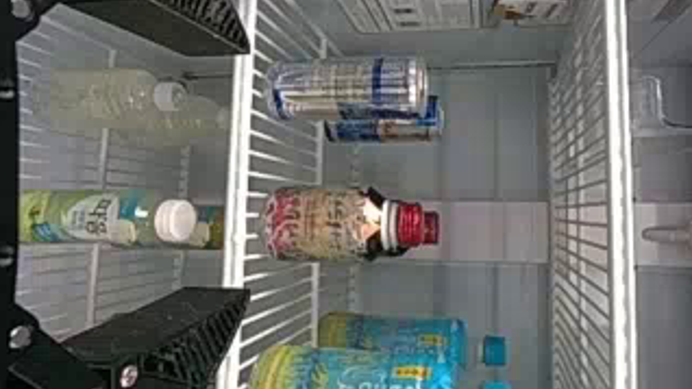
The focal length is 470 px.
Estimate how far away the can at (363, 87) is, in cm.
39.4
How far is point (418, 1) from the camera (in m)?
0.470
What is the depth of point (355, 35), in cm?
56.2
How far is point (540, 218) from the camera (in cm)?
64.5
